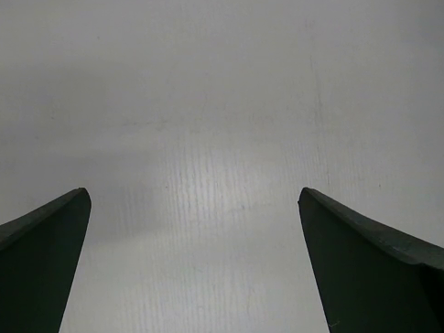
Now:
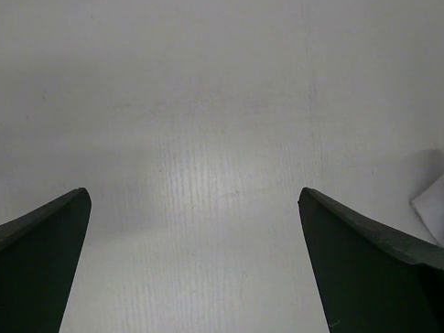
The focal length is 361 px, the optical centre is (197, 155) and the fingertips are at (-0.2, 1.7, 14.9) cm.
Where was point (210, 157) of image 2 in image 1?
[215, 174]
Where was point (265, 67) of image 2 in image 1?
[270, 83]
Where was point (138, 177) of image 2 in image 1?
[145, 193]
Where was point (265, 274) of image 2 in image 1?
[272, 290]
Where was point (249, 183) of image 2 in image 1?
[255, 198]
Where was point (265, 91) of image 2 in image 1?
[270, 107]
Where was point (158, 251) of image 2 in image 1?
[165, 266]
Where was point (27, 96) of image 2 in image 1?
[35, 114]
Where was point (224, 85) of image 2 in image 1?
[230, 102]
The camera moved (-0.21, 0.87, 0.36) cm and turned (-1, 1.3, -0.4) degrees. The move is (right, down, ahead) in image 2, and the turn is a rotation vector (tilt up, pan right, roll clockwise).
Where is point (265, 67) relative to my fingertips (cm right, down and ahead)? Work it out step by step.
Same point in image 1: (270, 83)
Lens distortion: small
Without the rotation = (270, 83) rotated by (1, -1.3, 0.4) degrees = (262, 77)
Disparity in y = 77 - 67 = 10 px
Pixels from centre = 77 - 155 = -78 px
Depth = (focal length · move down - pixels from centre · move ahead) / disparity = (361 · 0.87 - (-78) · 0.36) / 10 = (314.07 - (-28.08)) / 10 = 342.15 / 10 = 34.2 cm
Right of the camera = (x - centre x) · depth / focal length = (265 - 197) · 34.2 / 361 = 6.4 cm
Down from the camera = (y - centre y) · depth / focal length = (67 - 155) · 34.2 / 361 = -8.3 cm
From the fingertips = (right, down, depth) - fingertips = (6.4, -8.3, 34.2) - (-0.2, 1.7, 14.9) = (6.6, -10.0, 19.3) cm
If I closed now, would that point be between the fingertips? no
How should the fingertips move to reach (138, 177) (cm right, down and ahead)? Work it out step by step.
Same point in image 1: (145, 193)
Lens distortion: small
Without the rotation = (145, 193) rotated by (1, -1.3, 0.4) degrees = (136, 186)
Disparity in y = 186 - 177 = 9 px, too small to triangulate
Estimated depth ≈ 29.9 cm
Right of the camera = (x - centre x) · depth / focal length = (138 - 197) · 29.9 / 361 = -4.9 cm
Down from the camera = (y - centre y) · depth / focal length = (177 - 155) · 29.9 / 361 = 1.8 cm
From the fingertips = (right, down, depth) - fingertips = (-4.9, 1.8, 29.9) - (-0.2, 1.7, 14.9) = (-4.7, 0.1, 15.0) cm
If I closed now, would that point be between the fingertips? no
